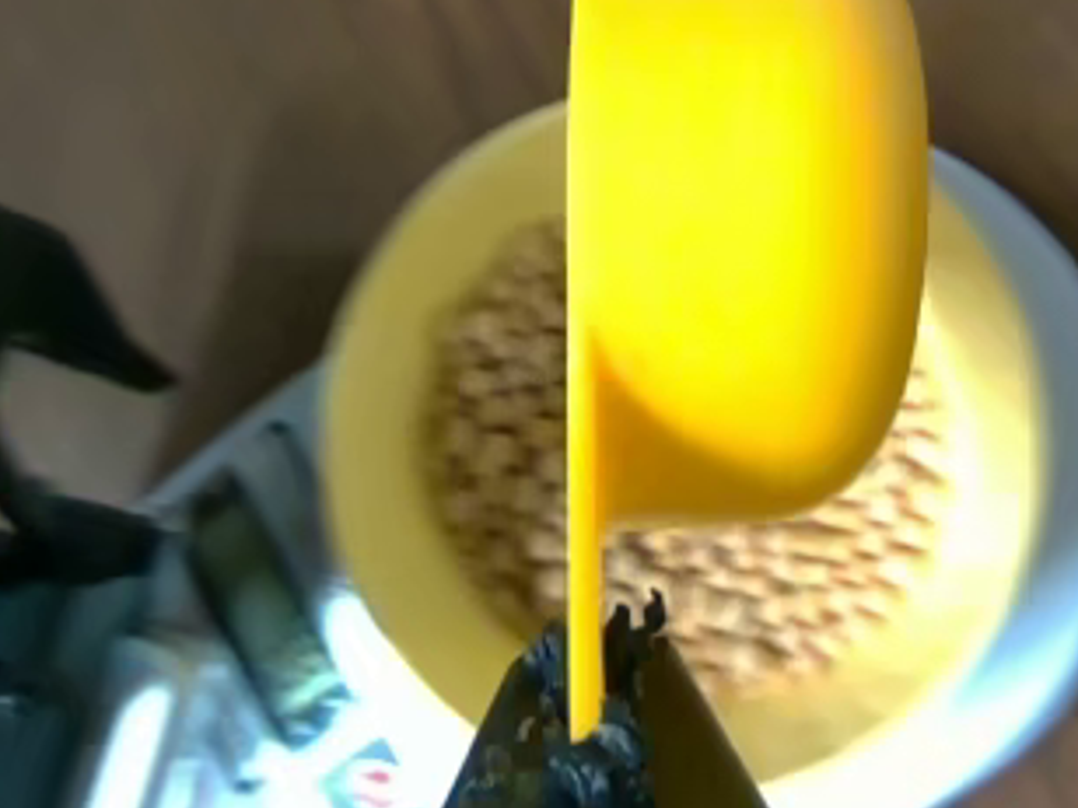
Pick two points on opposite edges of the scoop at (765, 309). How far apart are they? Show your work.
True size ≈ 2.9 cm
Edge pixels: (572, 309), (915, 309)
Size in the image = 915 - 572 = 343 px
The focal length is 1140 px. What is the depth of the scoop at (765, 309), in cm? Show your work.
Depth = focal length * true size / size in the image = 1140 * 2.9 / 343 = 9.6 cm
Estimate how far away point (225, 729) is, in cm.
26.5
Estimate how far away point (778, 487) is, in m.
0.09
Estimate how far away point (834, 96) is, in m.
0.09
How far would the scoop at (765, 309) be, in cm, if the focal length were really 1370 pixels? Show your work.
Depth = focal length * true size / size in the image = 1370 * 2.9 / 343 = 11.6 cm
